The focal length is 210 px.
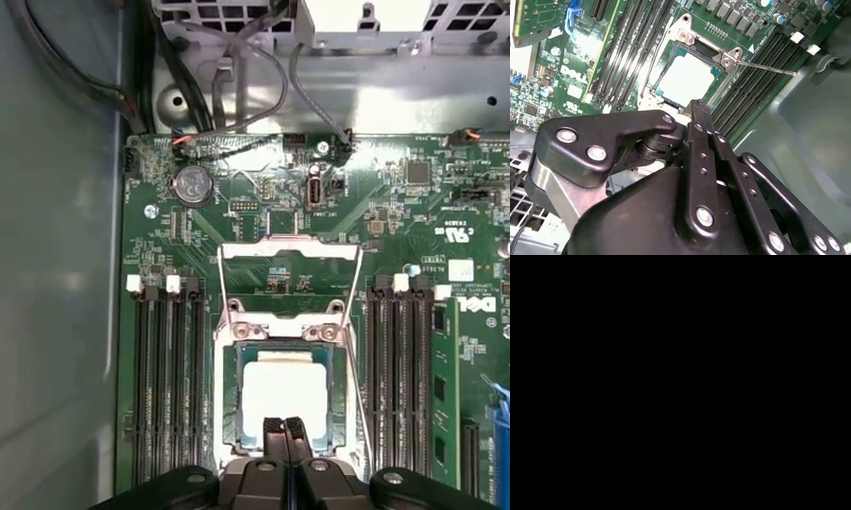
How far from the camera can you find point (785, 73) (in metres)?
0.205

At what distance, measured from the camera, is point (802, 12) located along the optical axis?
17.9 centimetres

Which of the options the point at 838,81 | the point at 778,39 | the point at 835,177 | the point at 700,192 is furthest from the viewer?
the point at 778,39

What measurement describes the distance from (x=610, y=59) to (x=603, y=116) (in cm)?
12.3

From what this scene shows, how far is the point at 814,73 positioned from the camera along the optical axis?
0.194m

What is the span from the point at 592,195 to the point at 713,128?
9.0cm

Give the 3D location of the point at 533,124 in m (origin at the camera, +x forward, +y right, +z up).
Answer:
(0.239, -0.167, 0.001)

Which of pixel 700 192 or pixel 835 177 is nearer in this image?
pixel 700 192

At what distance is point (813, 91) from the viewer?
0.612ft

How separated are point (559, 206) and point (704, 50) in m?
0.169

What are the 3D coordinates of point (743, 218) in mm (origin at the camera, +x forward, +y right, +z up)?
(78, 24, -34)

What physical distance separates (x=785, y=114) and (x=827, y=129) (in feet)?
0.159

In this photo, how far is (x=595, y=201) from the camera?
69 mm

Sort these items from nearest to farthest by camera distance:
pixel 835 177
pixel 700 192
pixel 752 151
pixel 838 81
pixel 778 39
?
pixel 700 192
pixel 835 177
pixel 838 81
pixel 778 39
pixel 752 151

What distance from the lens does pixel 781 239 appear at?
0.070 m

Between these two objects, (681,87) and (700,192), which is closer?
(700,192)

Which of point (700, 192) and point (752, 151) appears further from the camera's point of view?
point (752, 151)

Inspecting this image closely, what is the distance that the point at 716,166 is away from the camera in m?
0.112

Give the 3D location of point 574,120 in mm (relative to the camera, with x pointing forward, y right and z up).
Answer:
(80, -40, 2)

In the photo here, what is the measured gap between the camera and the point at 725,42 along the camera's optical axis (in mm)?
192

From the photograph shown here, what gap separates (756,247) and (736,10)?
0.175 m

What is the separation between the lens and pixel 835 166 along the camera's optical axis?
141mm

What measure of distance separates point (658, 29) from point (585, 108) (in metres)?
0.116
